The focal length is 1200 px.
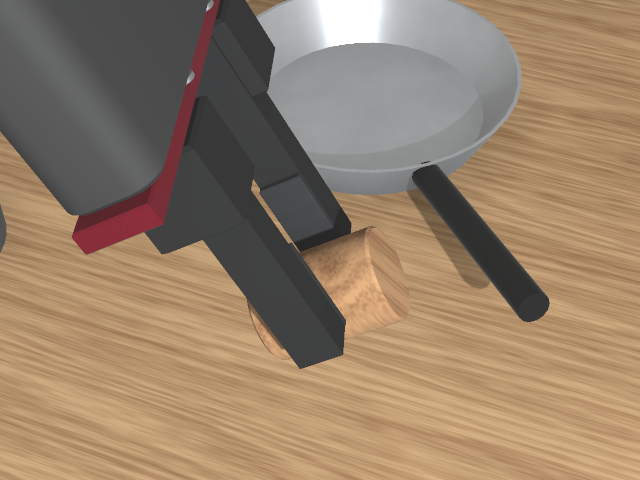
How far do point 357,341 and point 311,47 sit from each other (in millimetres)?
324

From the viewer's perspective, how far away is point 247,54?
1.025 feet

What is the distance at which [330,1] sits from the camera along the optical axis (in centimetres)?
103.4

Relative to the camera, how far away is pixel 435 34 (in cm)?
102.8

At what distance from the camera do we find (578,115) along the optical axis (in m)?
0.98

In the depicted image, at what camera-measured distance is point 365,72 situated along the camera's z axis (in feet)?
3.34

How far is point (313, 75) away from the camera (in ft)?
3.33

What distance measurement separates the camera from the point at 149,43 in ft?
0.85

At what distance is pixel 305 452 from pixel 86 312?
0.20m

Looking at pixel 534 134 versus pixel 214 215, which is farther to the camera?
pixel 534 134

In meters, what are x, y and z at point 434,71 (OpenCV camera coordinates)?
(0.097, -0.142, 1.016)

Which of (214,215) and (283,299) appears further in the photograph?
(283,299)

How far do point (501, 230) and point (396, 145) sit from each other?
11.8 centimetres

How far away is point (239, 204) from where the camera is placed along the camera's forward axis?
275 millimetres

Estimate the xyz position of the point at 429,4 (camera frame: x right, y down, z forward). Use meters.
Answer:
(0.093, -0.201, 1.026)

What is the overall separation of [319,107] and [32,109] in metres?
0.76

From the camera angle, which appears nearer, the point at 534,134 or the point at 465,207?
the point at 465,207

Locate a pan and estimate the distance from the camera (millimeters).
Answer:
(401, 107), 984 millimeters
